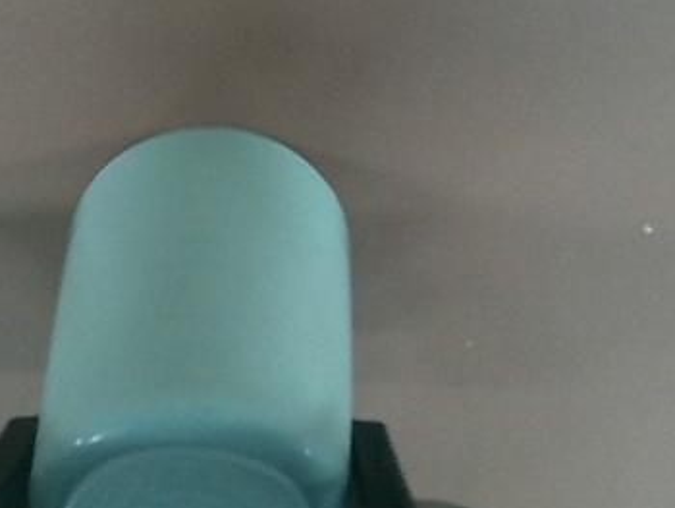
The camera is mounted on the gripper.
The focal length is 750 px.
The point at (199,170) vs the point at (33,325): is the first one farther from the camera?
a) Yes b) No
Answer:
b
Distance from camera to the point at (257,197): does it exceed 8.4 cm?
a) Yes b) No
Answer:
a
Calculate the distance from the point at (635,149) to the point at (33,325).
a) 16.6 cm b) 7.7 cm c) 3.5 cm
Answer:
a
